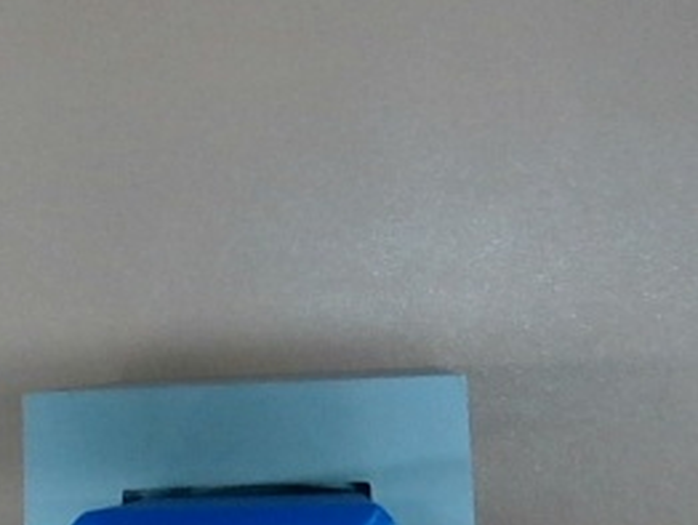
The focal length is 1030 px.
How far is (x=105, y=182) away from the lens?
0.294 m

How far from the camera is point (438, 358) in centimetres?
29.0

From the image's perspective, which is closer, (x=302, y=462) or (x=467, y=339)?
(x=302, y=462)

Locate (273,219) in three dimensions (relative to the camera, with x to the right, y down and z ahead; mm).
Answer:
(-22, -12, 293)

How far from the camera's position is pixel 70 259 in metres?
0.292

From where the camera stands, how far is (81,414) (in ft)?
0.691

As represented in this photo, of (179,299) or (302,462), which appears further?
(179,299)

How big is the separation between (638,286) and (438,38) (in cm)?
9.0

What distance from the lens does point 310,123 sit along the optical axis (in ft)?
0.968

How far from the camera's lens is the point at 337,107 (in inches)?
11.62

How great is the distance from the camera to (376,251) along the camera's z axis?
0.958 feet

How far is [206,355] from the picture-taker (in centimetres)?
29.0

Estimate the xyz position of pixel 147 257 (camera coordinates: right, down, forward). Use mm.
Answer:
(-58, -2, 292)

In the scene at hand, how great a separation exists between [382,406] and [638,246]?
0.116 meters

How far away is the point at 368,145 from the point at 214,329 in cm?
6.8

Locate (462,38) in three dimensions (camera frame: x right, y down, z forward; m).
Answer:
(0.033, -0.065, 0.296)

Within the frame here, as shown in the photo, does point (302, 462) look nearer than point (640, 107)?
Yes

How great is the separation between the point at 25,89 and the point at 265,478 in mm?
150

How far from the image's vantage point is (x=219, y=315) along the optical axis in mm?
291

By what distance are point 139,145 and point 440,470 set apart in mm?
139
